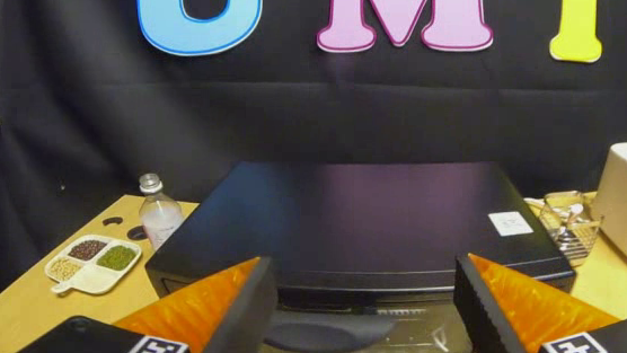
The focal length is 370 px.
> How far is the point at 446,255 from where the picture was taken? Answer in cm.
25.3 cm
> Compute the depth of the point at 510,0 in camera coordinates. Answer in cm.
58.7 cm
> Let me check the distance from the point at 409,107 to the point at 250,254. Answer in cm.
52.5 cm
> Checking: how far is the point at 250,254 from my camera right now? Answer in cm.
27.3 cm
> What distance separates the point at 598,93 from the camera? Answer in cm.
65.3 cm
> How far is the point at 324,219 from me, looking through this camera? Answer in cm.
31.5 cm
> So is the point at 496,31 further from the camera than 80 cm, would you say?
no
